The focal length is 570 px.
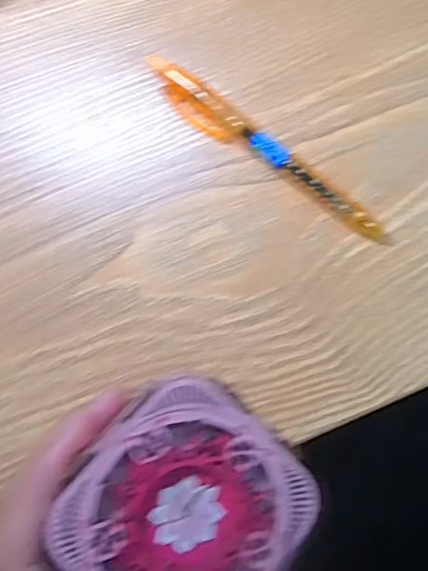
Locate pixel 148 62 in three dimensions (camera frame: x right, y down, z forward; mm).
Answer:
(-32, -112, 276)

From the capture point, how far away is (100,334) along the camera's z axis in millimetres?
267

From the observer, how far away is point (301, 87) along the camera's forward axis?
0.880 ft

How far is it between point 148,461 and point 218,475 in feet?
0.07

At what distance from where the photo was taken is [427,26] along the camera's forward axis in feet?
0.86

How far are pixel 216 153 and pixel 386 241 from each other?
0.09m

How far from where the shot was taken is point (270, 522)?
0.19 meters

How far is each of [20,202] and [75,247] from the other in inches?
1.40

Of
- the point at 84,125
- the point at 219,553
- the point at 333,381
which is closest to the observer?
the point at 219,553

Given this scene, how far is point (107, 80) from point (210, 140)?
0.06 meters

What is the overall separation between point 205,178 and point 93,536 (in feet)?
0.51

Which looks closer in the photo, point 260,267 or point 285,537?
point 285,537

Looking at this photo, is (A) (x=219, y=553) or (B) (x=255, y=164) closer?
(A) (x=219, y=553)

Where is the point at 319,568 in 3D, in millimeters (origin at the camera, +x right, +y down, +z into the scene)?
(87, 223, 482)

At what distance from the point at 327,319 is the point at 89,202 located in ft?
0.41

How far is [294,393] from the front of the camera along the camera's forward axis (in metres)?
0.26

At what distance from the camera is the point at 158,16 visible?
0.28 meters

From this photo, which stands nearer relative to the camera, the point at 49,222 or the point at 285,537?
the point at 285,537

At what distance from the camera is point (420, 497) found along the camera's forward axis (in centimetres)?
47.8

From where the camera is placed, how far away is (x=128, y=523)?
18.7cm

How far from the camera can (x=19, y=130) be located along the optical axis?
11.03 inches

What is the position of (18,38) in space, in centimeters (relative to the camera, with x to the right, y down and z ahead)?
(-9.9, -12.6, 28.5)

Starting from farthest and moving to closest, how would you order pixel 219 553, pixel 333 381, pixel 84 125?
pixel 84 125, pixel 333 381, pixel 219 553
